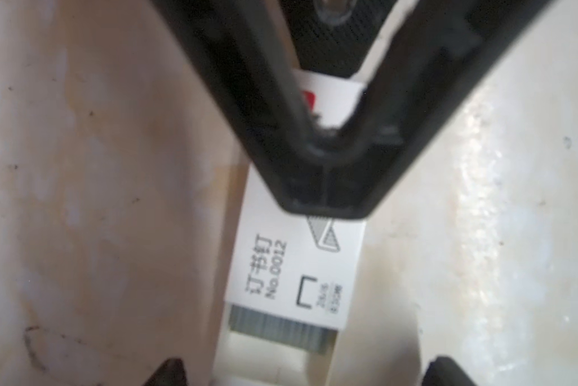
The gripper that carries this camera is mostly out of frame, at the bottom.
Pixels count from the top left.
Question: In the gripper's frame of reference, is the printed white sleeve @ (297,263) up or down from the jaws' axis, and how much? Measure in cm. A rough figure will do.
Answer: Roughly 3 centimetres up.

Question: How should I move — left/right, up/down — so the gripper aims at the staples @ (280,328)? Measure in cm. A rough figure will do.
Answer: You'd go 1 centimetre to the left and 1 centimetre up.

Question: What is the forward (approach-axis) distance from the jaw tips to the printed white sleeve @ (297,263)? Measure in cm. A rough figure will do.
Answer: It's 1 centimetre.

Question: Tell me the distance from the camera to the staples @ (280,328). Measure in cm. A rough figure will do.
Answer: Estimated at 9 centimetres.

